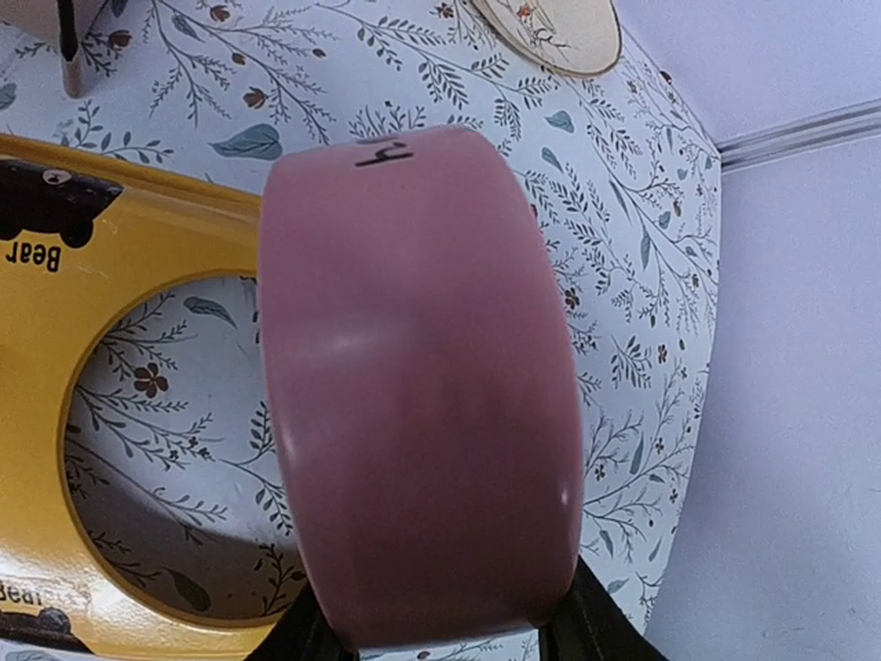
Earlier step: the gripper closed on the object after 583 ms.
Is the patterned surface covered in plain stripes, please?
No, it has leaves and flowers.
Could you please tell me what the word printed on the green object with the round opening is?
The object with the round opening is yellow rather than green, and the word on it is "Bear".
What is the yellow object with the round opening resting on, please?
The leaf-and-flower patterned surface
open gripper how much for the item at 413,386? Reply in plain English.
I'd put it at 1.6 inches.
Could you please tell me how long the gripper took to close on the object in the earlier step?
583 ms
